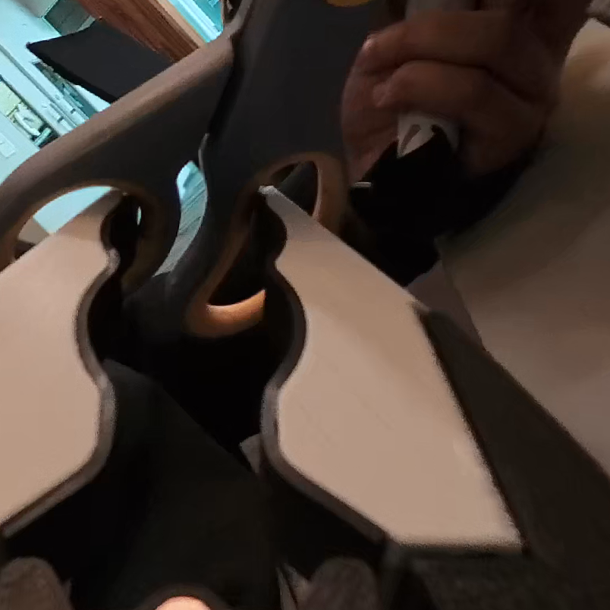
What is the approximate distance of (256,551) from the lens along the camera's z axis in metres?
0.255

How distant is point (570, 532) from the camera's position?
0.073m

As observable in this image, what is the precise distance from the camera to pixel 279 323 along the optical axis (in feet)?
0.358

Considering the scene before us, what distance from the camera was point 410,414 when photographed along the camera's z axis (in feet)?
0.272

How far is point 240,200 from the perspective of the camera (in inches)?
5.02

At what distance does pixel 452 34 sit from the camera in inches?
8.71

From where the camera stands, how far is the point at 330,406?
82 millimetres

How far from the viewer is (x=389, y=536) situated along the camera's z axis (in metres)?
0.069

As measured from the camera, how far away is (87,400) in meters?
0.077
